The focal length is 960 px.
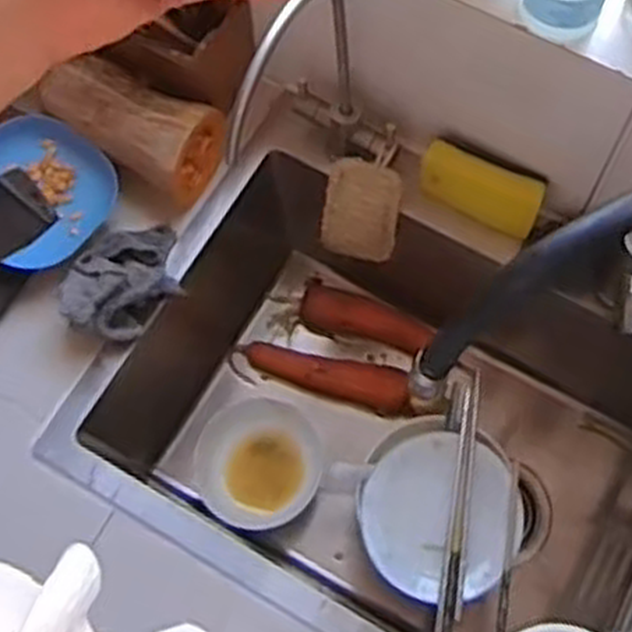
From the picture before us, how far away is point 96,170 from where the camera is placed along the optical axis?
882 mm

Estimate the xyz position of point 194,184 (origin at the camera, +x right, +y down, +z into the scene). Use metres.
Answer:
(-0.113, -0.125, 0.898)

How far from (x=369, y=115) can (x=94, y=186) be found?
0.259 m

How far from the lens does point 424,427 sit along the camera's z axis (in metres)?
0.990

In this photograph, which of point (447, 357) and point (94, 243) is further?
point (94, 243)

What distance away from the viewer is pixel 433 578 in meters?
0.949

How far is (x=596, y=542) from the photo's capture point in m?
1.198

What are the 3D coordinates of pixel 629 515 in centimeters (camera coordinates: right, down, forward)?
(37.9, 23.6, 117.5)

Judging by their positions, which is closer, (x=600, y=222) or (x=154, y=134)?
(x=600, y=222)

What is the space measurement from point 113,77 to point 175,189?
12.2 centimetres

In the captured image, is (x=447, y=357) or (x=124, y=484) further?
(x=124, y=484)

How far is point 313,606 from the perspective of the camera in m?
0.817

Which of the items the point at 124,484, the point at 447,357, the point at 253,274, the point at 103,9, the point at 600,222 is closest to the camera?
the point at 103,9

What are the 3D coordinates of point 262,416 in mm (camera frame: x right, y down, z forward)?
(-55, 102, 1050)

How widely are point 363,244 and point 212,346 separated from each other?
0.868 ft

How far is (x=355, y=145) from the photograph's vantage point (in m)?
0.866

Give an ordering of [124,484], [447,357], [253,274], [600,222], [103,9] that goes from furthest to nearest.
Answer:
[253,274]
[124,484]
[447,357]
[600,222]
[103,9]

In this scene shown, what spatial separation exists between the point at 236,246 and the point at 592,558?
574 millimetres

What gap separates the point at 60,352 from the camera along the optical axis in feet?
2.825

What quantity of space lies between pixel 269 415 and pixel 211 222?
0.241 m

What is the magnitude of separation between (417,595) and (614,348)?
362 mm

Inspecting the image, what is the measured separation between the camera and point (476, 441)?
3.200 feet

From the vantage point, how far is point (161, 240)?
2.956 ft
